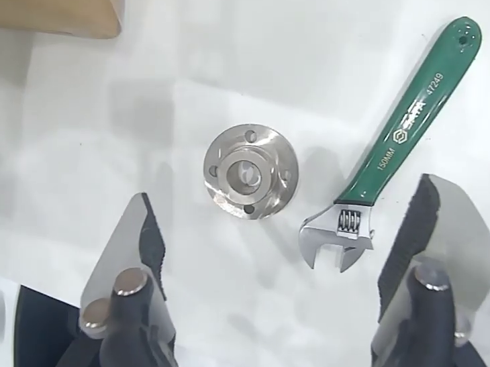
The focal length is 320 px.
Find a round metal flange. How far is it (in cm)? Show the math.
Pixel: (251, 166)
Edges: (250, 124), (250, 219)
Span in pixels = 219 − 124 = 95 px
Physical span ≈ 5.5 cm
Distance = focal length × physical span ÷ span in pixels = 320 × 5.5 ÷ 95 = 18.5 cm
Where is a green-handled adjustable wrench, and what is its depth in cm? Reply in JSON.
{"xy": [344, 225], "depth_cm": 18.5}
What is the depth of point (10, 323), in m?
0.58
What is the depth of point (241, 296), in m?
0.21
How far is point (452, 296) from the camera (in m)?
0.08
